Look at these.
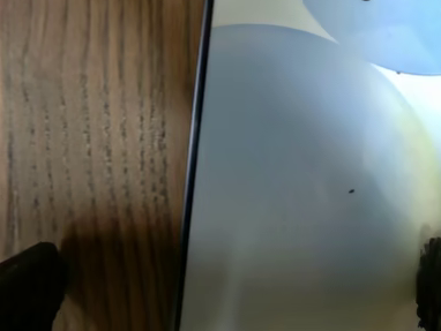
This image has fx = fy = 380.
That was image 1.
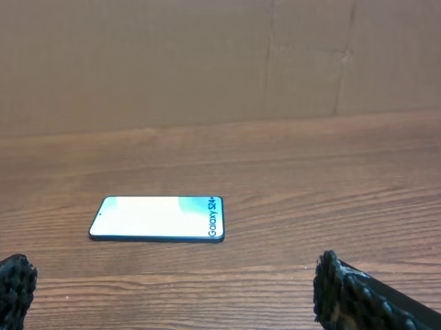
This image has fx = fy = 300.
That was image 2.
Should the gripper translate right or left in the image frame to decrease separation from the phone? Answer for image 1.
Right.
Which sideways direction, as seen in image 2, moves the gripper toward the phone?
Left.
